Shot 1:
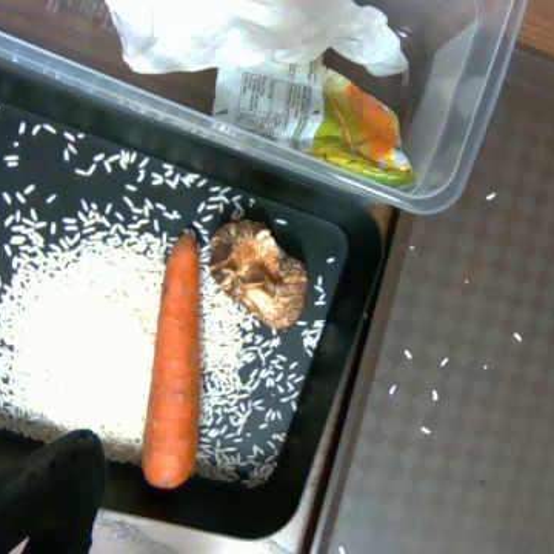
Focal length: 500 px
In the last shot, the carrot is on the left.
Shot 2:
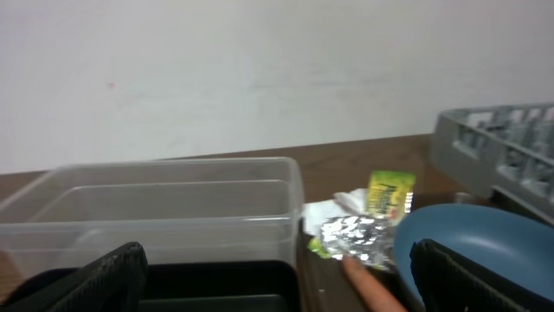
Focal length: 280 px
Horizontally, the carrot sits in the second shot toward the right.
